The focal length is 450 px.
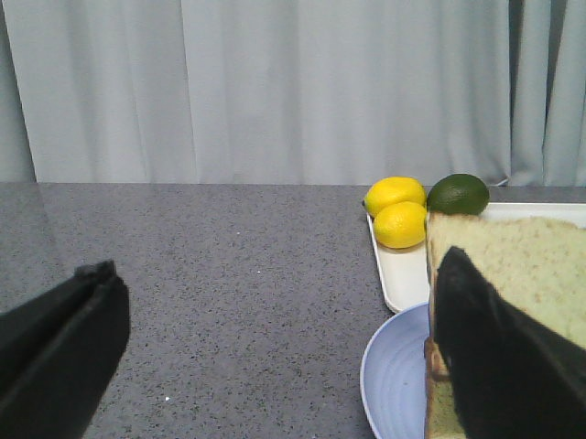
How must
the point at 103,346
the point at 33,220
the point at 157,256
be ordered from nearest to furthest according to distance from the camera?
1. the point at 103,346
2. the point at 157,256
3. the point at 33,220

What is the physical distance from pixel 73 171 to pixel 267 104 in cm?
36.6

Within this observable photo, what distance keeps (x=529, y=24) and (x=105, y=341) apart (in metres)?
0.724

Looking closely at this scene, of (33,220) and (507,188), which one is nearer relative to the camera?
(33,220)

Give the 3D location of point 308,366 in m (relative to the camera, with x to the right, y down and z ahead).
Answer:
(0.012, 0.144, 0.389)

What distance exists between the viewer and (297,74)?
70.4 cm

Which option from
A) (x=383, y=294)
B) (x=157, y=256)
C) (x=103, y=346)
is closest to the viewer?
(x=103, y=346)

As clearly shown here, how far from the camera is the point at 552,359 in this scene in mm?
67

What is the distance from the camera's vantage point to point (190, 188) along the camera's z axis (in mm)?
768

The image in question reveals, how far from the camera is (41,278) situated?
0.525 m

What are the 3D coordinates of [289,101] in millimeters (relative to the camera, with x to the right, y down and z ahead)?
(-6, -156, 722)

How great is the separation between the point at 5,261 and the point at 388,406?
0.490 m

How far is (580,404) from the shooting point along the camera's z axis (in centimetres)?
6.1

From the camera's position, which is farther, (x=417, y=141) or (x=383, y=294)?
(x=417, y=141)

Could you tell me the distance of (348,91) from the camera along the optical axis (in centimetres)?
71.0

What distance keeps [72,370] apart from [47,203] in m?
0.736

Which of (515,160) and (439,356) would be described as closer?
(439,356)

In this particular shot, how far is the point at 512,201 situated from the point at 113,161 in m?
0.659

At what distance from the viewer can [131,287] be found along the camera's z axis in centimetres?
50.4

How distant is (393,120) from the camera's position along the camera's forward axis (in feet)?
2.383

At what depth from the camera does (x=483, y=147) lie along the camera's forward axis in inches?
28.94

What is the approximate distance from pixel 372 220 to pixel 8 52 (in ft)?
2.047

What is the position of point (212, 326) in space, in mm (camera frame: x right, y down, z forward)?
(-79, 125, 439)
